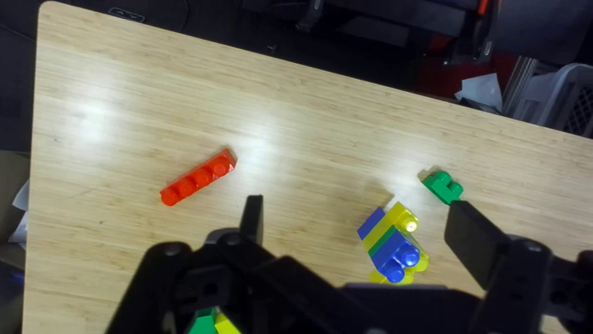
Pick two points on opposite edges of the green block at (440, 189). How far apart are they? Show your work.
Physical size ≈ 4.4 cm
Endpoints: (435, 196), (451, 178)
Size in pixels = √((451 - 435)² + (196 - 178)²) = 24 px
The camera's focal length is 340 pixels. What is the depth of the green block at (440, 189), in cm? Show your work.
Distance from the camera = focal length × physical size / size in pixels = 340 × 4.4 / 24 = 62.3 cm
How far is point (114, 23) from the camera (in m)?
0.533
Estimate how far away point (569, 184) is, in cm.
64.1
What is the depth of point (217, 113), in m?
0.576
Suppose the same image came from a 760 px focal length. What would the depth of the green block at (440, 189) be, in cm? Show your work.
Distance from the camera = focal length × physical size / size in pixels = 760 × 4.4 / 24 = 139.3 cm
